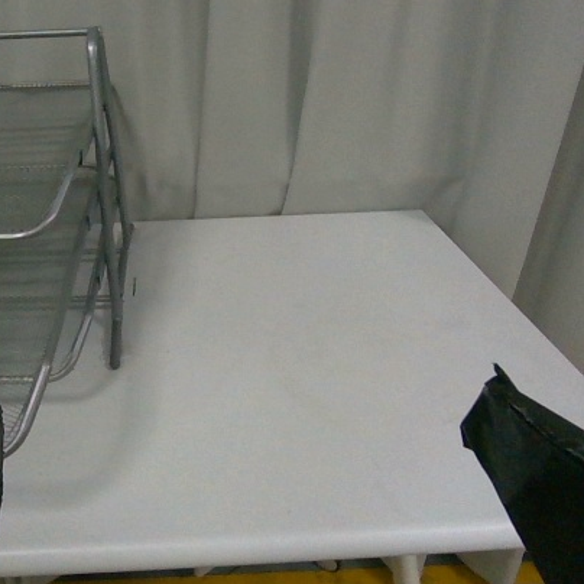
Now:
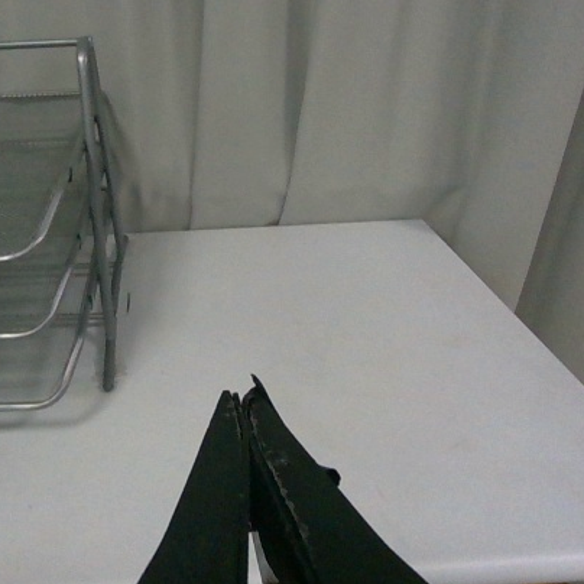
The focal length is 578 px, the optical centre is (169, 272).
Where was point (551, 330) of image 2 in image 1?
[548, 319]
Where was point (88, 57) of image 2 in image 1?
[98, 46]
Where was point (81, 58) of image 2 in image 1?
[91, 47]
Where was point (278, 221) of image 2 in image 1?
[280, 211]
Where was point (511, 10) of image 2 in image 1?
[509, 4]
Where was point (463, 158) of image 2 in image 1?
[462, 149]
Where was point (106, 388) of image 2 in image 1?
[112, 366]
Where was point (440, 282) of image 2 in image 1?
[438, 269]
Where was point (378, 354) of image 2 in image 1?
[376, 337]
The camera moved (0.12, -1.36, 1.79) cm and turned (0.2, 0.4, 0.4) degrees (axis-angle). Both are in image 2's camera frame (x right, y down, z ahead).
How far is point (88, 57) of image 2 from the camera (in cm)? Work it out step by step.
Match in image 1: (98, 46)
Lens distortion: small
Corrected for the turn = (98, 46) rotated by (-0.2, -0.4, -0.4) degrees = (92, 49)
Disparity in y = 49 - 57 = -8 px, too small to triangulate
Depth ~ 46.3 cm
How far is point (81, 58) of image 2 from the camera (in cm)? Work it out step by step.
Match in image 1: (91, 47)
Lens distortion: small
Corrected for the turn = (91, 47) rotated by (-0.2, -0.4, -0.4) degrees = (85, 50)
Disparity in y = 50 - 58 = -8 px, too small to triangulate
Depth ~ 45.5 cm
